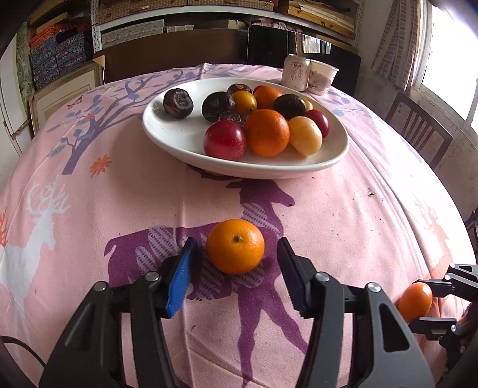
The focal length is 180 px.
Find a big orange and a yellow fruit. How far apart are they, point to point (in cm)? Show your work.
Big orange: pixel (234, 244), depth ≈ 9.9 cm
Yellow fruit: pixel (306, 135), depth ≈ 16.2 cm
Gap across the image ≈ 11.0 cm
Depth gap = 16.2 - 9.9 = 6.3 cm
Total distance = sqrt(gap across the image^2 + depth gap^2) = sqrt(11.0^2 + 6.3^2) = 12.7 cm
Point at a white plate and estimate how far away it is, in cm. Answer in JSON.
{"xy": [179, 138], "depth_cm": 19.3}
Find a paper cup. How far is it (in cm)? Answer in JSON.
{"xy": [322, 73], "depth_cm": 32.3}
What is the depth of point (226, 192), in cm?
15.9
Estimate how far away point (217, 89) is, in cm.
27.6
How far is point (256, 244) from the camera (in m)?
0.103
